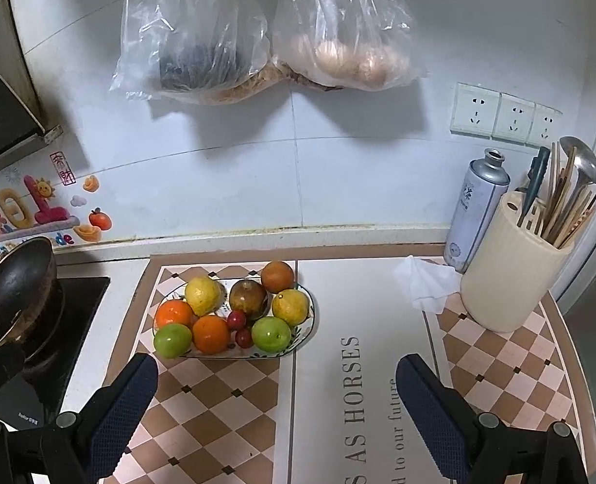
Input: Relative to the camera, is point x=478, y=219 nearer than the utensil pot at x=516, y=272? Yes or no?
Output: no
